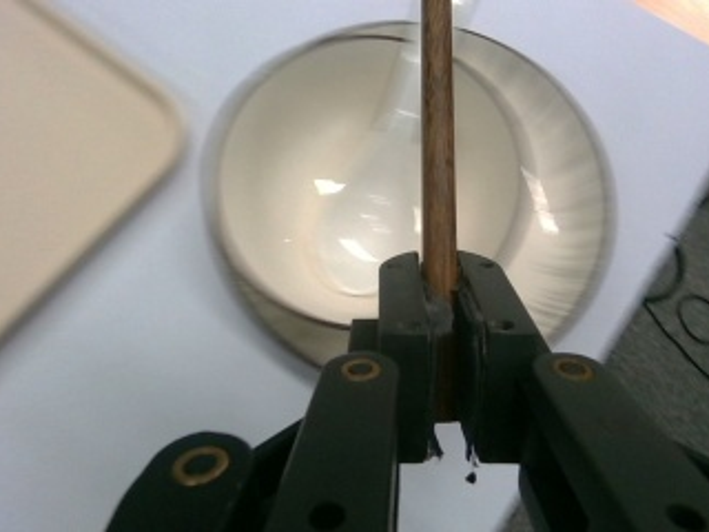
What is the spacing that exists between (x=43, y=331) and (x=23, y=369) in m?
0.02

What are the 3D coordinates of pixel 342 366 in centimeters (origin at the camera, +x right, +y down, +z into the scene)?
(-0.2, 1.5, 7.3)

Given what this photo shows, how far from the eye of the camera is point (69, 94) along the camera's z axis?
10.74 inches

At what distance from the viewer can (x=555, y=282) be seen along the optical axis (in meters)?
0.21

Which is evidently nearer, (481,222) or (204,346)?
(481,222)

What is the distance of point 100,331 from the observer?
0.24 m

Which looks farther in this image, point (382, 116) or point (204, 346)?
point (204, 346)

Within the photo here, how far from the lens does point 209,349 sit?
0.23 meters

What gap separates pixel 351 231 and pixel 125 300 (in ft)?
0.39

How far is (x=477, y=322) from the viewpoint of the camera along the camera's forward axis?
0.08 meters

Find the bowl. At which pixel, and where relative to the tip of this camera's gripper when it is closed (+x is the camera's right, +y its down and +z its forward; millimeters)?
[260,233], offset (-53, -18, 73)

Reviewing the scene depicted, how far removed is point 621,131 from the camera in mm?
257

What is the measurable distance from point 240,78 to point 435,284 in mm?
222

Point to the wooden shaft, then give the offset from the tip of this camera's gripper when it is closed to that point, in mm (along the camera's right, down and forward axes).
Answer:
(437, 134), offset (0, -35, -7)

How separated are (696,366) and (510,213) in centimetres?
89.6

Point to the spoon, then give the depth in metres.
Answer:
[371,238], 0.208 metres

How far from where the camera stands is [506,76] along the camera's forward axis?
24.1cm

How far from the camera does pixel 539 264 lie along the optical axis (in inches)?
8.75

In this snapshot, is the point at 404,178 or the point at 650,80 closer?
the point at 404,178

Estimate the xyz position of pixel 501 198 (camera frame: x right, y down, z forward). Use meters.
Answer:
(0.056, -0.025, 0.177)
